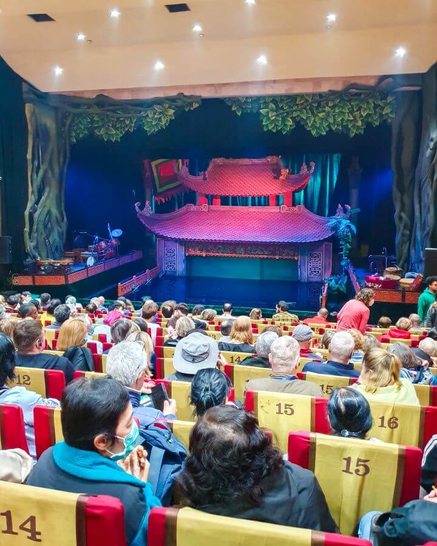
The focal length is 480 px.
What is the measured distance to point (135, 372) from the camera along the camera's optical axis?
2.14 metres

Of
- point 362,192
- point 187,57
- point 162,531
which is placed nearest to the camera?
point 162,531

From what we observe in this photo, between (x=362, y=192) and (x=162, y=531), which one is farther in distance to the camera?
(x=362, y=192)

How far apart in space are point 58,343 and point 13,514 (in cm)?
226

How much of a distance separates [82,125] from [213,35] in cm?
428

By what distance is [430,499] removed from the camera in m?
1.54

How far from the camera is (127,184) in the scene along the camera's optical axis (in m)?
16.0

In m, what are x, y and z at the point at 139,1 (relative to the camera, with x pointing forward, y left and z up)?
(7.96, 1.32, 4.55)

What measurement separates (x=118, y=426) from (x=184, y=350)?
1.38 m

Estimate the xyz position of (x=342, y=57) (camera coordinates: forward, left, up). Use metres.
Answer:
(9.62, -2.50, 4.37)

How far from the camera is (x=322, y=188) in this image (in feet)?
48.5

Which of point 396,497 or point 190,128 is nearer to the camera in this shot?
point 396,497

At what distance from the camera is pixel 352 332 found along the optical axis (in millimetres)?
3908

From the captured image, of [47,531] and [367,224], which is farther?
[367,224]

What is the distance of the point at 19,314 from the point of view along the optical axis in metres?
5.20

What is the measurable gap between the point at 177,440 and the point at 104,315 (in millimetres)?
5120

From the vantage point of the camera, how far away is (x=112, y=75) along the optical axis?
10781mm

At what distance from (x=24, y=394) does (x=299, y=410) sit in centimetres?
132

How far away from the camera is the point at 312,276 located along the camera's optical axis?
1440 cm

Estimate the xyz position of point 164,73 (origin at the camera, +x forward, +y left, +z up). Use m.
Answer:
(10.51, 1.20, 4.42)

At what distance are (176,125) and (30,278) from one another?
4964 mm

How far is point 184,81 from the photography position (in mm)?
10648

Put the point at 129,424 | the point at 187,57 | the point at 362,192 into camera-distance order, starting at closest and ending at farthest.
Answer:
the point at 129,424 → the point at 187,57 → the point at 362,192
